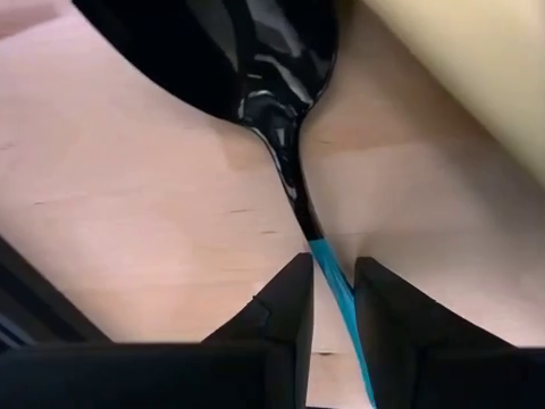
Query: Say the depth of the surface at <84, 74>. Use centimetres. Return JSON.
Result: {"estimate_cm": 7.7}
Query: Could you estimate how far the surface at <81, 189> is from the camera (centimetres)? Return JSON.
Result: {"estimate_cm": 10.0}
Query: For the log: distance between the surface at <85, 268> and the surface at <370, 193> (centimetres)? Return JSON.
Result: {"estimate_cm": 10.0}
Query: In this picture, how far from the camera is the surface at <542, 263> (centimetres)? Return JSON.
Result: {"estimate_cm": 6.9}
Query: Find the depth of the surface at <370, 193>. Use centimetres. Return JSON.
Result: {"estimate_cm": 7.2}
Query: Estimate depth: the surface at <433, 205>. Use centimetres. Return JSON.
Result: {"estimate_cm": 6.9}
Query: Which is farther from the spot the photo was taken from, the surface at <400, 199> or the surface at <85, 268>? Return JSON.
Result: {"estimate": "surface at <85, 268>"}
